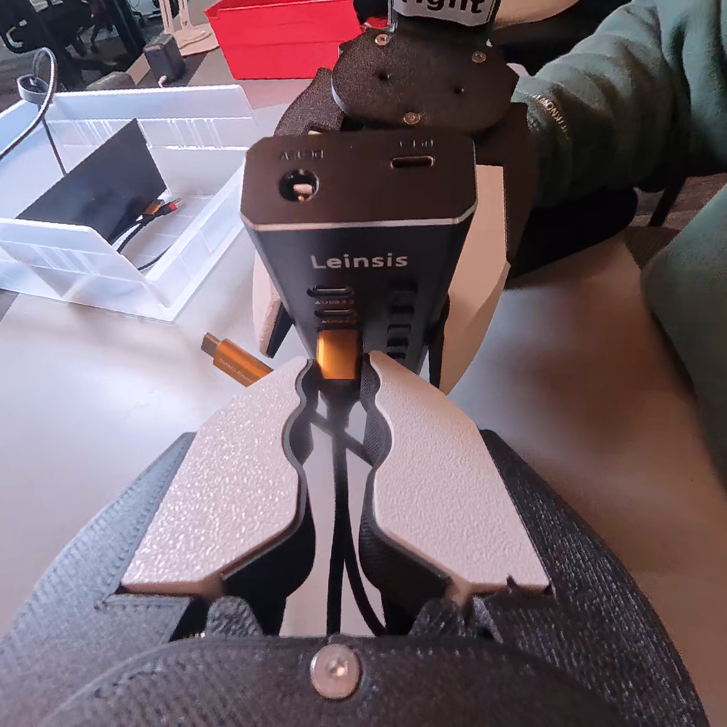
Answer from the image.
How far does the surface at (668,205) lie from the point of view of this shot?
97.2 cm.
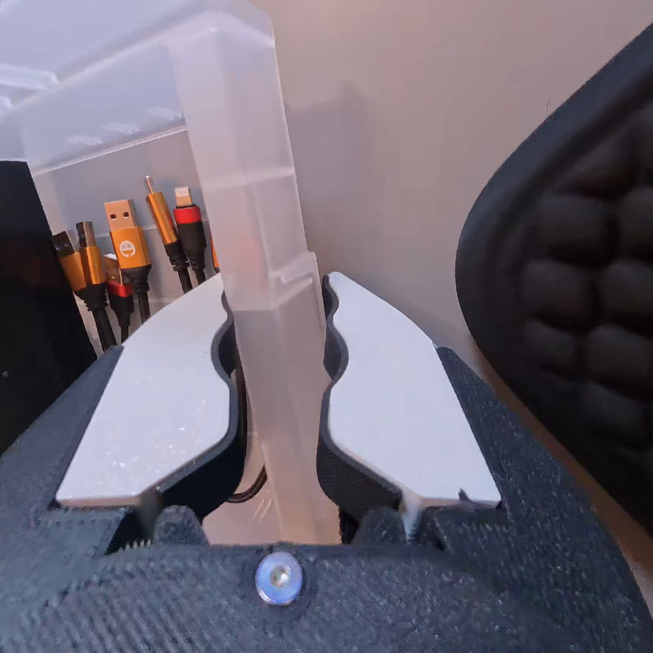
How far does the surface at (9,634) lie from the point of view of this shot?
4.3 cm.
